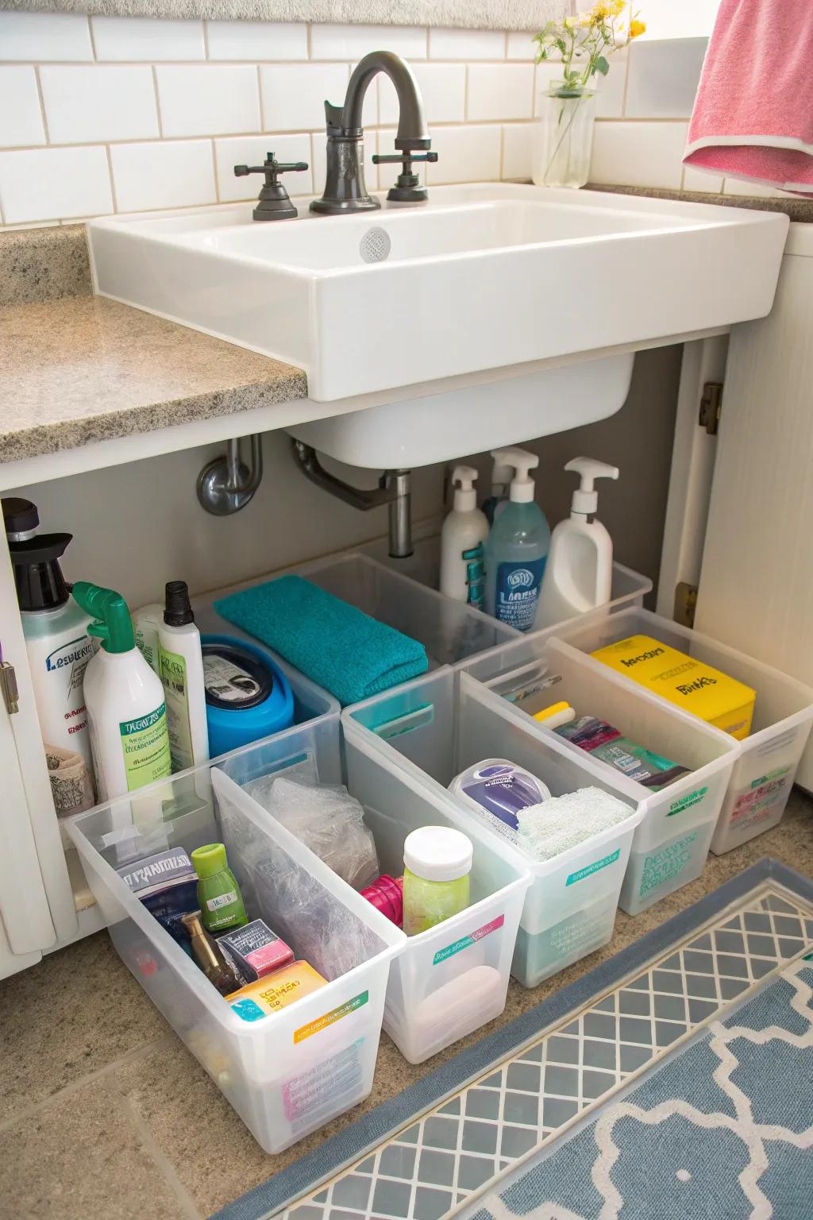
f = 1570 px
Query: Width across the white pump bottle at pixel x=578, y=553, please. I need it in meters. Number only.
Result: 0.08
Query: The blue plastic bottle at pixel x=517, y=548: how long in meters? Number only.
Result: 0.23
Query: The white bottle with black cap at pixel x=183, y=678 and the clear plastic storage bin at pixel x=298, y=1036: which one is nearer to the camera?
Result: clear plastic storage bin
